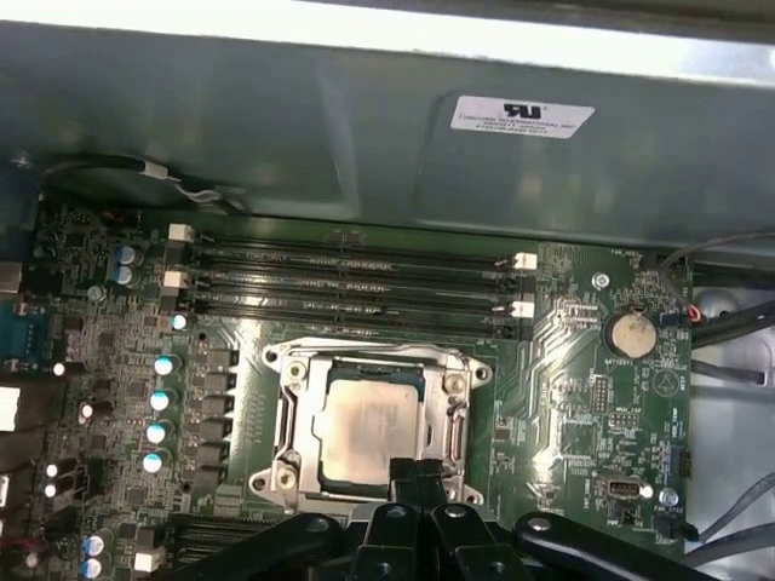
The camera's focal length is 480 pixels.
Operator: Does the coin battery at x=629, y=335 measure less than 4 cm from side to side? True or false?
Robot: true
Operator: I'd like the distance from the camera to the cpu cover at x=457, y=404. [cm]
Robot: 21.0 cm, roughly.
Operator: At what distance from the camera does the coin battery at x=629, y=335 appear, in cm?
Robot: 21.2 cm or so.
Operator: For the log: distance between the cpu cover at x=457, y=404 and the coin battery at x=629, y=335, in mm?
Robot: Roughly 82 mm.
